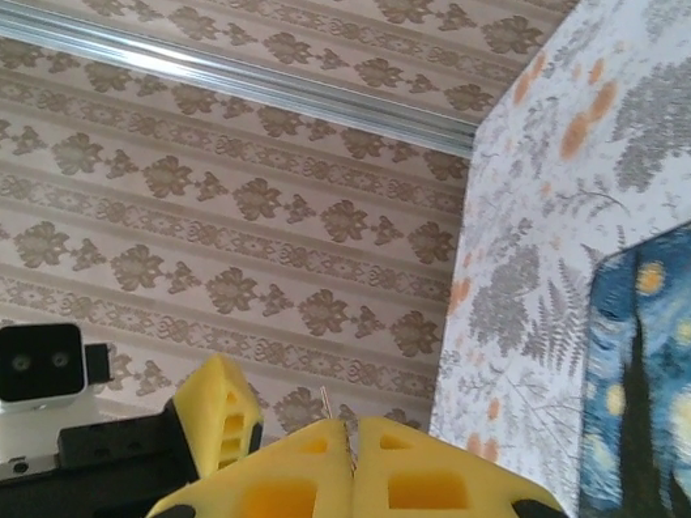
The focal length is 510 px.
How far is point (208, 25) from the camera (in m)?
0.72
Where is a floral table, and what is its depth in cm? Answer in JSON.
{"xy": [578, 156], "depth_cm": 42.1}
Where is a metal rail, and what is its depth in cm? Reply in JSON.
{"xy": [186, 59], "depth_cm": 77.9}
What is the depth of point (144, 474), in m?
0.25
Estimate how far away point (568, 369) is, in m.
0.36
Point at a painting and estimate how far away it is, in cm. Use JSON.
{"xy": [689, 393], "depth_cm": 15.7}
